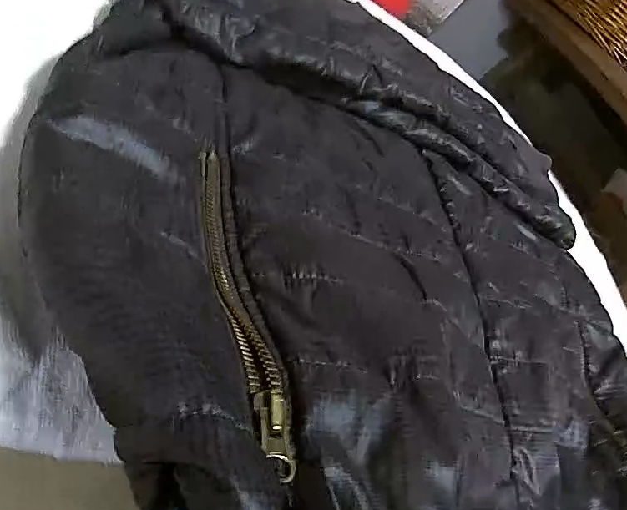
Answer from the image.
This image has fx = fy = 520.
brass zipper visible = yes
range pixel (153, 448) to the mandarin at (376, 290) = not in frame
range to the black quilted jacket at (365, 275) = 0.216 m
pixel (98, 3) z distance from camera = 0.269 m
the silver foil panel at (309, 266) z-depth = not found
